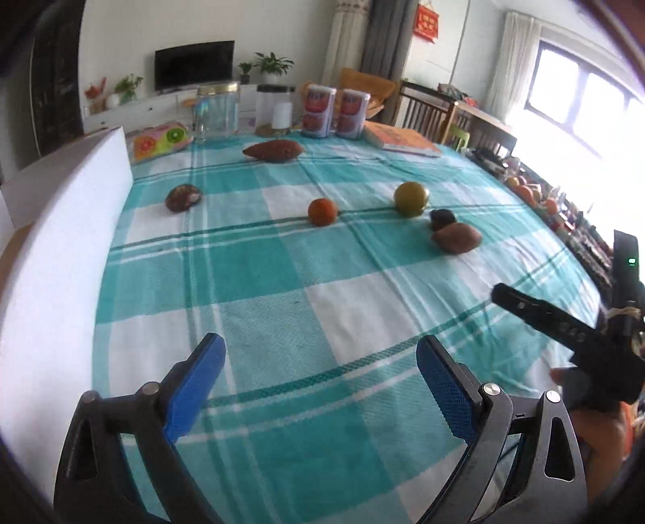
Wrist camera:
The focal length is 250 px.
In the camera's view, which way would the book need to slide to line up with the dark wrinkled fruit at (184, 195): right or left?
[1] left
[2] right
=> 1
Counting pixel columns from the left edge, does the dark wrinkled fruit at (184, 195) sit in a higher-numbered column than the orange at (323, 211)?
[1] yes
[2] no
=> 2
